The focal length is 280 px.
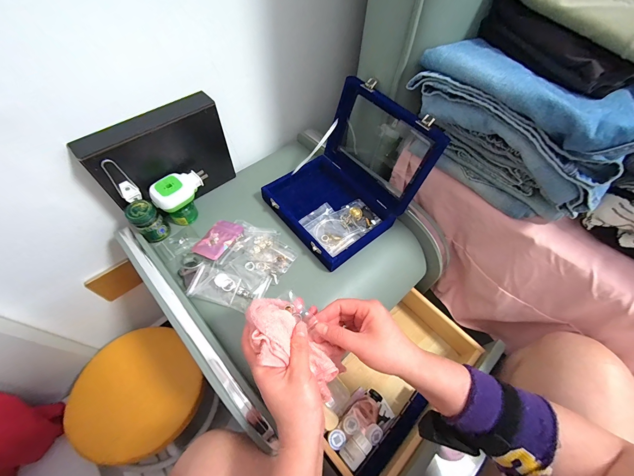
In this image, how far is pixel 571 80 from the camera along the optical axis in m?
0.341

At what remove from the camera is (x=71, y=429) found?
542 millimetres

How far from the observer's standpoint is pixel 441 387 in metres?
0.300

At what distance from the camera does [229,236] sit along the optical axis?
1.593 ft

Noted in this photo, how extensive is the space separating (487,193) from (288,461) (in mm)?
450

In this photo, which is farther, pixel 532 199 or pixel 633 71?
pixel 532 199

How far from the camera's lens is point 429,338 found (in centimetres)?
60.8

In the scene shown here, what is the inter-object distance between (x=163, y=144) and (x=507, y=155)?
0.523 meters

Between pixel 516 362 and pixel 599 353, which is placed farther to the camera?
pixel 516 362

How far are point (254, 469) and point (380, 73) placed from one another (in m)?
0.587

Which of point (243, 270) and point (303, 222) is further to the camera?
point (303, 222)

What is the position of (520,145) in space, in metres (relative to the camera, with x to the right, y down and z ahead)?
(0.253, -0.115, 0.349)

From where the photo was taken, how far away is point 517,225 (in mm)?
437

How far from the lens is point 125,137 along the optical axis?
1.332ft

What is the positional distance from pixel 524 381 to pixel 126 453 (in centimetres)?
70.8

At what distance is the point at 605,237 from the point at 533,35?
0.297 m

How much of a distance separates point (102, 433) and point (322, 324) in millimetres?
548

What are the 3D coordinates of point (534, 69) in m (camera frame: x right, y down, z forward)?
(0.289, -0.225, 0.373)

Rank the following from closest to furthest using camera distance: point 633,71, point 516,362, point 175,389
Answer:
point 633,71 → point 516,362 → point 175,389

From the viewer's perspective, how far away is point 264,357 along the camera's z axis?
0.941ft

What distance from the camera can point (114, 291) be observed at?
1.973 feet

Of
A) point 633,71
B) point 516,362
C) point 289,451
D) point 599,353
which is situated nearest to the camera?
point 289,451

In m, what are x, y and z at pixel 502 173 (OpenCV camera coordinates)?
(0.281, -0.097, 0.425)
